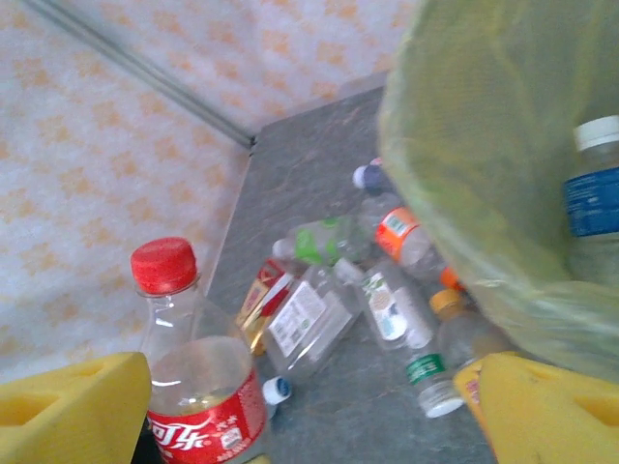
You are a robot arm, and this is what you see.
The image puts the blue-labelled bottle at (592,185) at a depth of 27.7 centimetres.
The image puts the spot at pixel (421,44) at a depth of 19.0 centimetres.
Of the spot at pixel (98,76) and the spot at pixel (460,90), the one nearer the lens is the spot at pixel (460,90).
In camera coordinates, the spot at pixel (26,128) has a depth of 61.9 centimetres.
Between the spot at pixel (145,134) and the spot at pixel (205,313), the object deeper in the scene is the spot at pixel (145,134).
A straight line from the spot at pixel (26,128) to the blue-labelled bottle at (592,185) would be 77.3 centimetres long.
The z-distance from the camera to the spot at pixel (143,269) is 18.0 centimetres.
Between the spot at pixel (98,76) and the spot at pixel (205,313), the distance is 68.4 centimetres.
